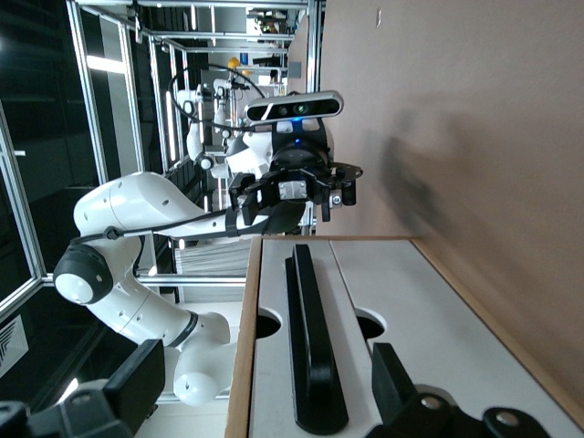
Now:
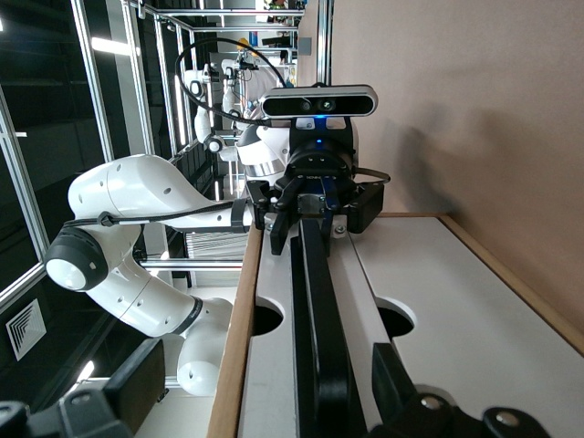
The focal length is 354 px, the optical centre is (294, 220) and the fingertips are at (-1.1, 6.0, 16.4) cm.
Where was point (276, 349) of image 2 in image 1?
[276, 348]
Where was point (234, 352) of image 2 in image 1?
[244, 350]
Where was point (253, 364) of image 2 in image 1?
[259, 360]
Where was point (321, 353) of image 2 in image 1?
[311, 347]
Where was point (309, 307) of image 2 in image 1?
[302, 315]
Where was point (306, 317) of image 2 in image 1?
[299, 322]
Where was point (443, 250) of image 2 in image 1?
[411, 268]
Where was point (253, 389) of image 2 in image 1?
[260, 377]
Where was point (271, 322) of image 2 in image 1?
[270, 329]
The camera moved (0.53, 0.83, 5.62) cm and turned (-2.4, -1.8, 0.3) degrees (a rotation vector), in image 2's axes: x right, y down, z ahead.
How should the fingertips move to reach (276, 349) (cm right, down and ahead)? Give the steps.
Match in image 1: (276, 348)
Lens distortion: small
Corrected for the turn = (276, 348) rotated by (2.4, 1.8, -0.3) degrees = (288, 331)
Disparity in y = 331 - 349 = -18 px
Pixels from centre = 331 - 220 = 111 px
Depth = (focal length * move down - pixels from centre * move ahead) / disparity = (354 * 0.83 - 111 * 5.62) / (-18) = (293.82 - 623.82) / (-18) = -330 / (-18) = 18.3 cm
Right of the camera = (x - centre x) * depth / focal length = (276 - 294) * 18.3 / 354 = -0.9 cm
Down from the camera = (y - centre y) * depth / focal length = (349 - 220) * 18.3 / 354 = 6.7 cm
Offset = (right, down, depth) - fingertips = (-0.9, 6.7, 18.3) - (-1.1, 6.0, 16.4) = (0.2, 0.7, 1.9) cm
Would the fingertips close on that exact spot? no
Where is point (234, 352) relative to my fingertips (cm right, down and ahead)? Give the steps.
Match in image 1: (244, 350)
Lens distortion: small
Corrected for the turn = (244, 350) rotated by (2.4, 1.8, -0.3) degrees = (257, 333)
Disparity in x = 257 - 234 = 23 px
Pixels from centre = 257 - 294 = -37 px
Depth = (focal length * move right - pixels from centre * move ahead) / disparity = (354 * 0.53 - (-37) * 5.62) / 23 = (187.62 - (-207.94)) / 23 = 395.56 / 23 = 17.2 cm
Right of the camera = (x - centre x) * depth / focal length = (234 - 294) * 17.2 / 354 = -2.9 cm
Down from the camera = (y - centre y) * depth / focal length = (352 - 220) * 17.2 / 354 = 6.4 cm
Offset = (right, down, depth) - fingertips = (-2.9, 6.4, 17.2) - (-1.1, 6.0, 16.4) = (-1.8, 0.4, 0.8) cm
Would the fingertips close on that exact spot? maybe
